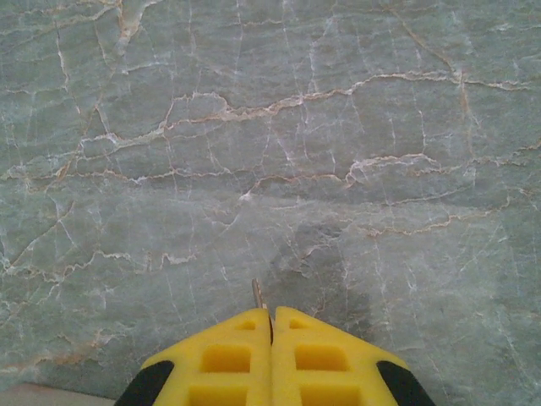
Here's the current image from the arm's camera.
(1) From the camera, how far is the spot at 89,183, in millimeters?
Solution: 163 mm.
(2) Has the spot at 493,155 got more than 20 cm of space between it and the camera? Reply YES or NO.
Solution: NO.
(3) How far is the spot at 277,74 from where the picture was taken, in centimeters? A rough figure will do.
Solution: 16 cm.
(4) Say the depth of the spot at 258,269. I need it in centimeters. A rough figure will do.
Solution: 15 cm.
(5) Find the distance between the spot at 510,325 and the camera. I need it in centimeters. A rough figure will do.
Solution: 13 cm.
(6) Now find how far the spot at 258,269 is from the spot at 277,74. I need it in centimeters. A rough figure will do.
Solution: 9 cm.
